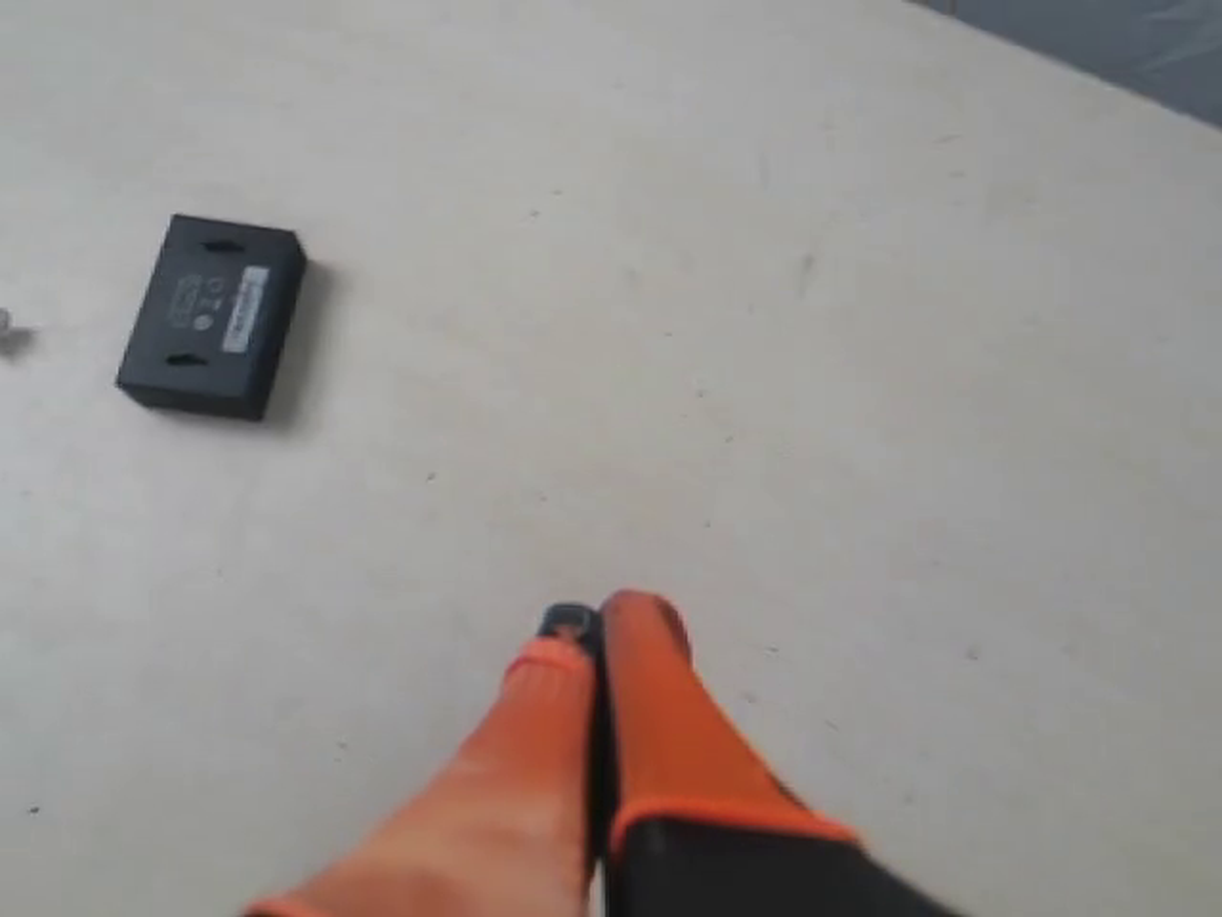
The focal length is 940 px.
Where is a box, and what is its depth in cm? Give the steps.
Position in the image: (212, 316)
Opposite edges: (185, 412), (242, 223)
Apparent span = √((242 - 185)² + (412 - 223)²) = 197 px
Real span ≈ 8.5 cm
Depth = focal length · real span / apparent span = 940 · 8.5 / 197 = 40.6 cm
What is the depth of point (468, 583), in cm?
37.4
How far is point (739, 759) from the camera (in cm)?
8.2
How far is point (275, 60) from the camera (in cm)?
45.6
